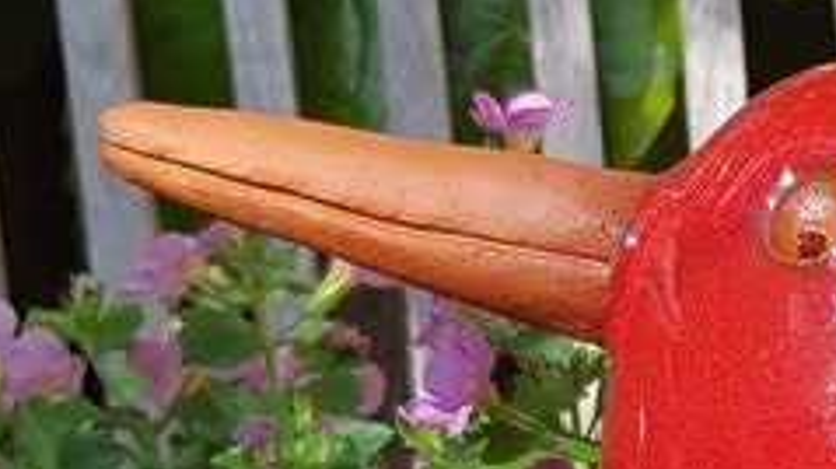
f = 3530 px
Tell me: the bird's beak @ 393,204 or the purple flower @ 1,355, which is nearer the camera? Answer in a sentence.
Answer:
Between the bird's beak @ 393,204 and the purple flower @ 1,355, the lens is nearest to the bird's beak.
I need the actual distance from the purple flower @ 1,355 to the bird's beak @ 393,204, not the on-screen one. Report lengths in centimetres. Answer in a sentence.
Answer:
As the crow flies, the purple flower @ 1,355 to the bird's beak @ 393,204 is 12.6 centimetres.
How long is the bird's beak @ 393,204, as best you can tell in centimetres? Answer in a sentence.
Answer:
Taking its longest dimension, the bird's beak @ 393,204 measures about 6.7 centimetres.
